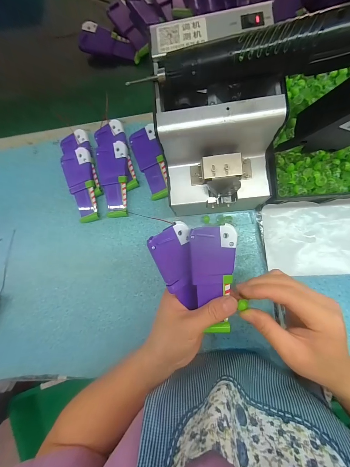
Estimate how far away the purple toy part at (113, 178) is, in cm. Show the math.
Edge pixels: (112, 142), (112, 217)
Real span ≈ 12.5 cm
Apparent span = 217 − 142 = 75 px
Focal length ≈ 200 px
Depth = focal length × real span / apparent span = 200 × 12.5 / 75 = 33.3 cm
